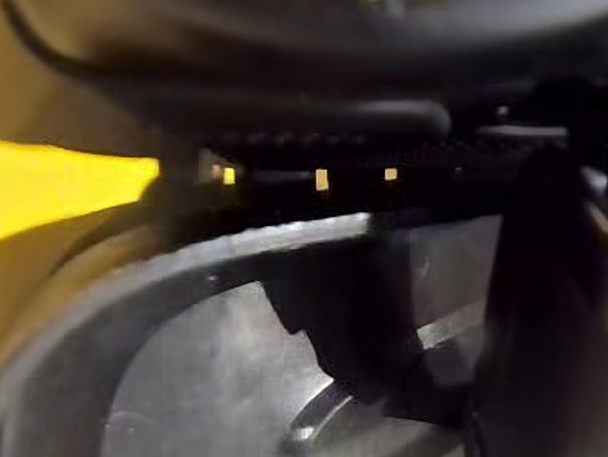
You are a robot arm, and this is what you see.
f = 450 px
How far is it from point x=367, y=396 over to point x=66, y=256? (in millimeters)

about 75 millimetres

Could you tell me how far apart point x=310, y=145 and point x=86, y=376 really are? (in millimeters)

about 65 millimetres

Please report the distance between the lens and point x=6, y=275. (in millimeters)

about 97 millimetres

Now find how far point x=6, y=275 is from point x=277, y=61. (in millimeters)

about 73 millimetres

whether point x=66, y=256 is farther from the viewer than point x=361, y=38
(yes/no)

yes

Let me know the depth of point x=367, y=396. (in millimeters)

about 116 millimetres

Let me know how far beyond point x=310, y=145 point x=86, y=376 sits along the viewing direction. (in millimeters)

about 24 millimetres

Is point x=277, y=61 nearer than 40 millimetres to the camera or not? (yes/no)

no

